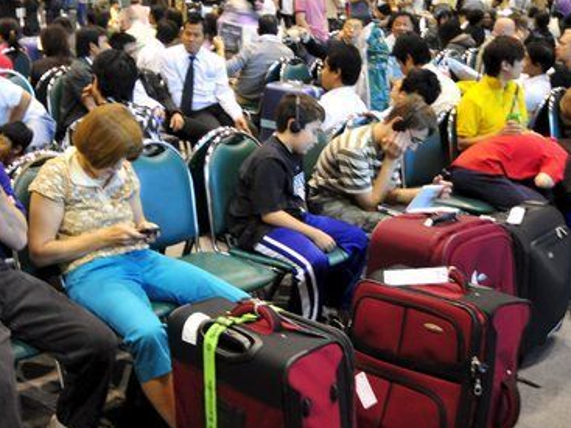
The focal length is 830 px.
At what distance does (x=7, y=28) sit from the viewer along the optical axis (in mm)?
6406

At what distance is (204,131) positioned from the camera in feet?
19.0

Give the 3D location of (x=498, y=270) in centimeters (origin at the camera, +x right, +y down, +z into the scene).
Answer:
(88, 23, 352)

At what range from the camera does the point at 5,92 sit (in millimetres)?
4477

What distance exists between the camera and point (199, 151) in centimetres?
369

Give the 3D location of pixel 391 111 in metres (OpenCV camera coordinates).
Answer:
(0.50, -0.49, 3.95)

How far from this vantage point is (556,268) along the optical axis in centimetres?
382

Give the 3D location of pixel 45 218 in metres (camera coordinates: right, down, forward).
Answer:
(-0.83, 0.02, 2.82)

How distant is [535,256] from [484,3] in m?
12.5

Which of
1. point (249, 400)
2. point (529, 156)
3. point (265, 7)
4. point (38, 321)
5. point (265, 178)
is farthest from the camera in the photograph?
point (265, 7)

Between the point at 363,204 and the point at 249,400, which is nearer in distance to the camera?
the point at 249,400

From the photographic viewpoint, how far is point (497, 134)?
4.78m

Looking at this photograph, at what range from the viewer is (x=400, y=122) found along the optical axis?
12.5 ft

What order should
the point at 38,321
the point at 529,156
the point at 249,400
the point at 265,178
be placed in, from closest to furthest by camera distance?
1. the point at 249,400
2. the point at 38,321
3. the point at 265,178
4. the point at 529,156

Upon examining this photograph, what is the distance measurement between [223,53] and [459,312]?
18.9 feet

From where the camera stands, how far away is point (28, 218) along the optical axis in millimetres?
2876

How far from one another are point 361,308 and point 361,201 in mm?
1313

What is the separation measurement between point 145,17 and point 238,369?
6.81m

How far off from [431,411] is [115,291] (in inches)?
43.1

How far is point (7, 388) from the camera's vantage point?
236 centimetres

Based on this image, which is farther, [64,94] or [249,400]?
[64,94]

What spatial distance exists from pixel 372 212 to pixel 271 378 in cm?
199

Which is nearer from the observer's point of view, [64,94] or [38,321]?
[38,321]
